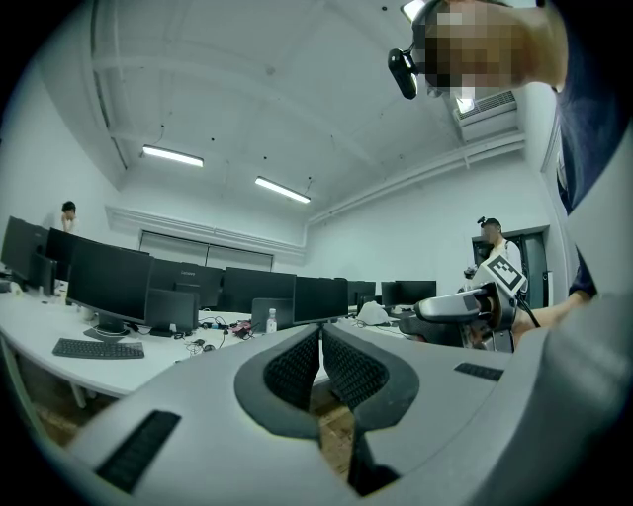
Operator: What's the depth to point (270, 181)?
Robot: Approx. 2.47 metres
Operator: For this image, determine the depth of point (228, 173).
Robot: Approx. 2.69 metres
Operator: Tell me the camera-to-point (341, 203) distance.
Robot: Approx. 3.16 metres
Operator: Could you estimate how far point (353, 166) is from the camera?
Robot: Approx. 2.62 metres
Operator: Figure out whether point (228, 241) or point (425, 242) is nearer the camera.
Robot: Point (425, 242)
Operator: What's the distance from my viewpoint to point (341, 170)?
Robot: Approx. 2.77 metres
